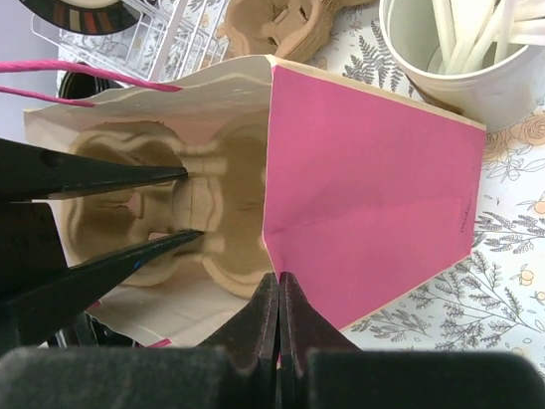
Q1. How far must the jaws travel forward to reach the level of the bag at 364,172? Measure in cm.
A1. About 5.3 centimeters, forward only.

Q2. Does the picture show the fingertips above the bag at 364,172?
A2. No.

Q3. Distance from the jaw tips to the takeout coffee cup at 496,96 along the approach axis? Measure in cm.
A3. Roughly 15.5 centimeters.

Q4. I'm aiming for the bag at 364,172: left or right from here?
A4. Right!

